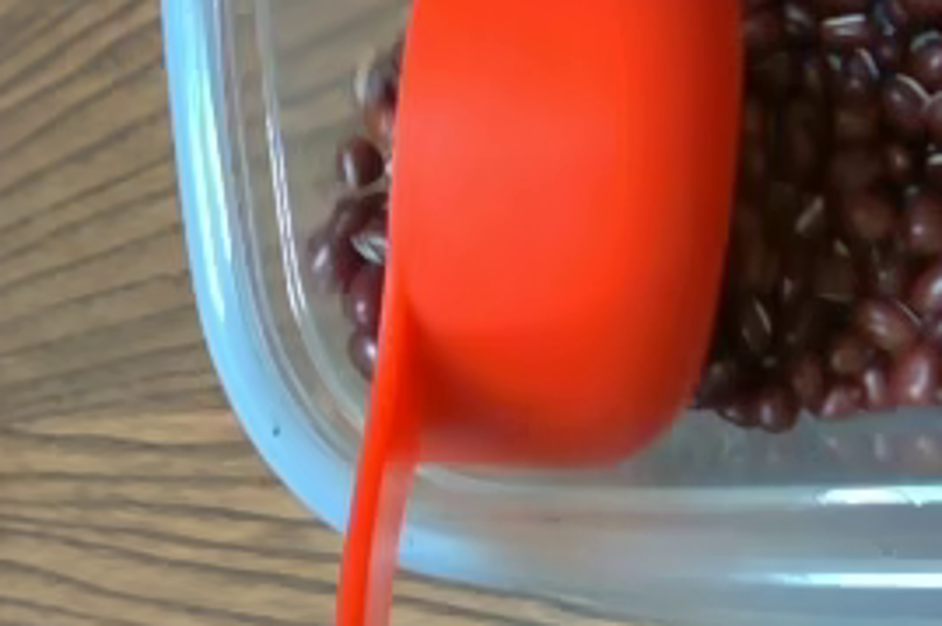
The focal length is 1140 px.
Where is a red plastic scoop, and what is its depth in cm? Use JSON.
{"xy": [569, 131], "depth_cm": 10.0}
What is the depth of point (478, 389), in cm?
10.6
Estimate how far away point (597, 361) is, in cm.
10.4
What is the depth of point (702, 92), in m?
0.10
